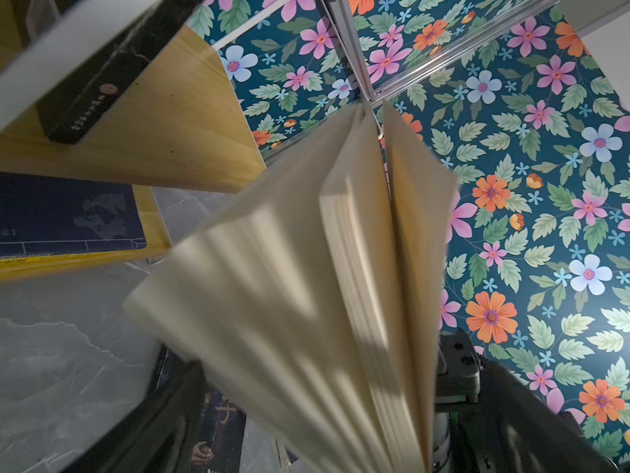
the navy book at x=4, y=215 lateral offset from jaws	Left by 25.9 centimetres
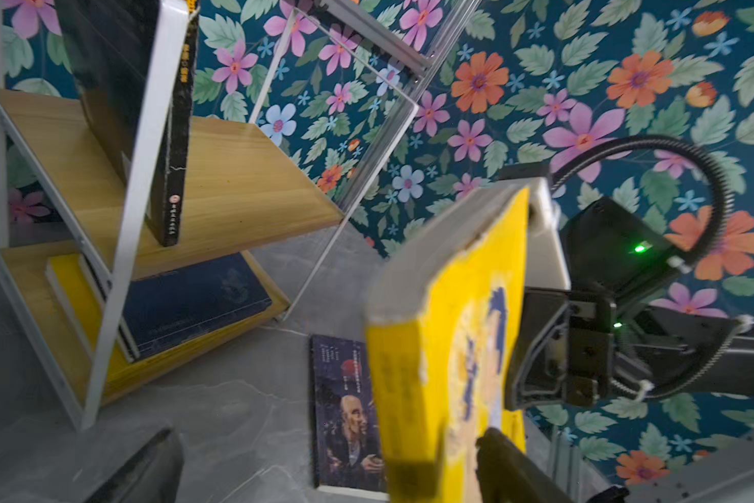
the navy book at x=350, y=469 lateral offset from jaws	Right by 2.6 centimetres
